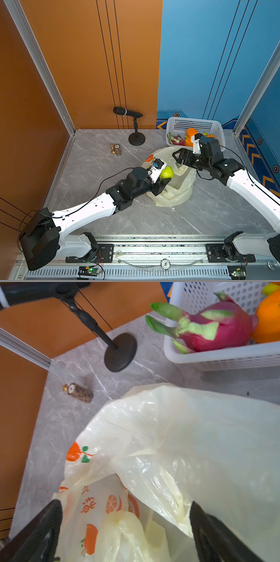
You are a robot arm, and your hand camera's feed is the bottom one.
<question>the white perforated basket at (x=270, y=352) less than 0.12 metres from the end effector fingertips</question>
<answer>no</answer>
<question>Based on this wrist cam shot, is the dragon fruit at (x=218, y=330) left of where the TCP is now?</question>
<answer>no</answer>
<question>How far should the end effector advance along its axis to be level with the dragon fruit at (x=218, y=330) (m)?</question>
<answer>~0.183 metres</answer>
